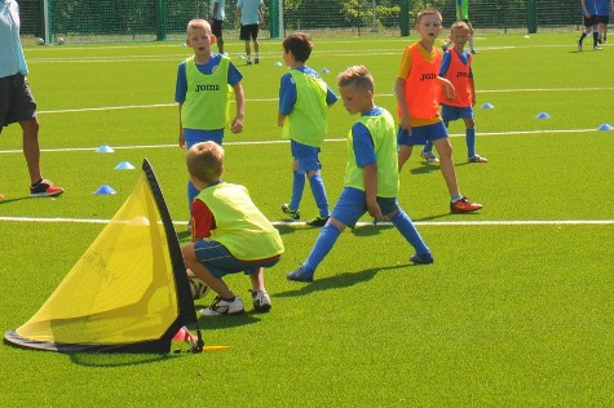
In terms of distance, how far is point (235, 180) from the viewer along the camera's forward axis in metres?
13.3

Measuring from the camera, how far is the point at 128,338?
23.2ft

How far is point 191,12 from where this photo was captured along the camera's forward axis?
4635 cm

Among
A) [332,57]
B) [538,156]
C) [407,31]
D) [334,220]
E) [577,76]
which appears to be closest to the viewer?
[334,220]

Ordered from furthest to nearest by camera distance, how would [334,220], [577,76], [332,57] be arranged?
[332,57] → [577,76] → [334,220]

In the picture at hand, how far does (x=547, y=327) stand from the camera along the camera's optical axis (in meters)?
7.23

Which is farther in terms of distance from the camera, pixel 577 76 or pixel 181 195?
pixel 577 76

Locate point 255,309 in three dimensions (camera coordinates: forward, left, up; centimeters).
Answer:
(782, 30, -61)

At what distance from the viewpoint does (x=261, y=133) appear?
58.0ft

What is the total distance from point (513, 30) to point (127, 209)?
4391cm

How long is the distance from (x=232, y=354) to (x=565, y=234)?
153 inches

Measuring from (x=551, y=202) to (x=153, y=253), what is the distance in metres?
5.49

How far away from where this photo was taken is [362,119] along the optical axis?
8.86 meters

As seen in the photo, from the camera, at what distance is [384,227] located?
10526 millimetres

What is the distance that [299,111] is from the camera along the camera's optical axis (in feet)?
35.4

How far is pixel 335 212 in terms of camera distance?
28.9 ft

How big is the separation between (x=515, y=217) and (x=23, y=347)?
494 cm

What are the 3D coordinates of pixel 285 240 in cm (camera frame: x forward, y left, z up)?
(1011, 16, -28)

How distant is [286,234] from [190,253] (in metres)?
2.85

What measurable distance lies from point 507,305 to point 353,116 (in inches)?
451

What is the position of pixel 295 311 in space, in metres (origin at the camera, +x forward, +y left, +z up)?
(7.80, 0.07, -0.63)

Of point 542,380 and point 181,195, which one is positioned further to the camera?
point 181,195

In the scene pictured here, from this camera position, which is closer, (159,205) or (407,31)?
(159,205)
